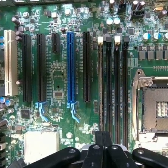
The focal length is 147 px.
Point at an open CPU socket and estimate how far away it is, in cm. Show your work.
Location: (163, 108)
Endpoints: (163, 77), (163, 149)
Apparent size = 149 - 77 = 72 px
Real size ~ 8.9 cm
Depth = focal length * real size / apparent size = 147 * 8.9 / 72 = 18.2 cm
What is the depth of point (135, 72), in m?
0.19
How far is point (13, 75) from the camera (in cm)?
19.3
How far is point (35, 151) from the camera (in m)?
0.20
